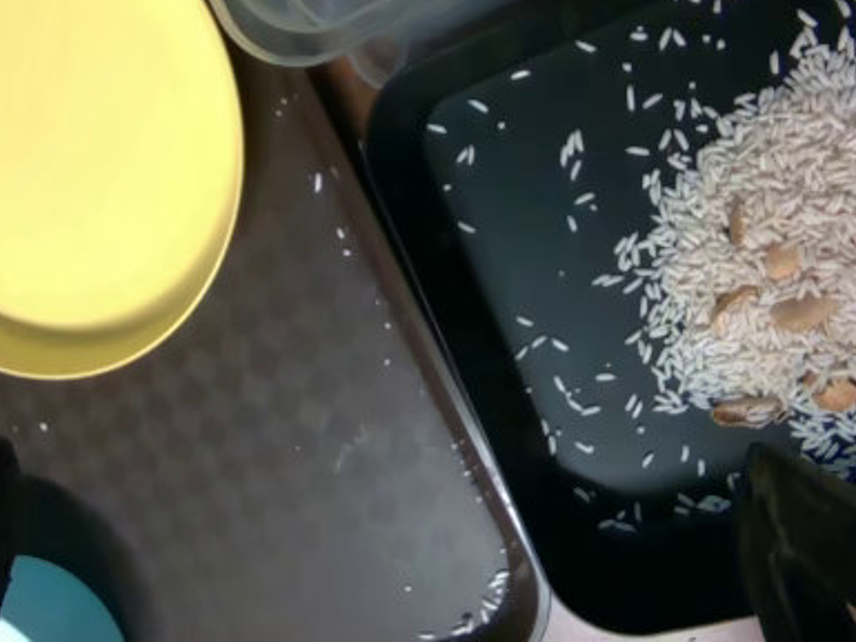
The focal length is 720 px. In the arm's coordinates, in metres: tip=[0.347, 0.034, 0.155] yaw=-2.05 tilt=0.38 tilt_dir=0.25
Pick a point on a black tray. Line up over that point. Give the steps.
Black tray: at (650, 583)
Spot straight below the gripper: (491, 273)
Error right in the image ≈ 0.057 m
Error up in the image ≈ -0.105 m
Image right, in the arm's axes = (cos(yaw), sin(yaw)) = (cos(-2.05), sin(-2.05)) = (-0.461, -0.887)
Image up, in the arm's axes = (-sin(yaw), cos(yaw)) = (0.887, -0.461)
Move = error right × image right + error up × image up = 0.057 × (-0.461, -0.887) + (-0.105) × (0.887, -0.461) = (-0.119, -0.002) m
Goal = tip + move = (0.347, 0.034) + (-0.119, -0.002) = (0.228, 0.032) m
Length of the move = √((-0.119)² + (-0.002)²) = 0.119 m
Lined up before moving (within 0.02 m)? 0.119 ≥ 0.02, so no
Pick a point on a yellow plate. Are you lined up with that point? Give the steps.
Yellow plate: at (32, 118)
Spot straight below the gripper: (491, 273)
Error right in the image ≈ -0.182 m
Error up in the image ≈ 0.053 m
Image right, in the arm's axes = (cos(yaw), sin(yaw)) = (cos(-2.05), sin(-2.05)) = (-0.461, -0.887)
Image up, in the arm's axes = (-sin(yaw), cos(yaw)) = (0.887, -0.461)
Move = error right × image right + error up × image up = -0.182 × (-0.461, -0.887) + 0.053 × (0.887, -0.461) = (0.131, 0.137) m
Goal = tip + move = (0.347, 0.034) + (0.131, 0.137) = (0.478, 0.171) m
Length of the move = √(0.131² + 0.137²) = 0.190 m
Lined up (within 0.02 m)? 0.190 ≥ 0.02, so no
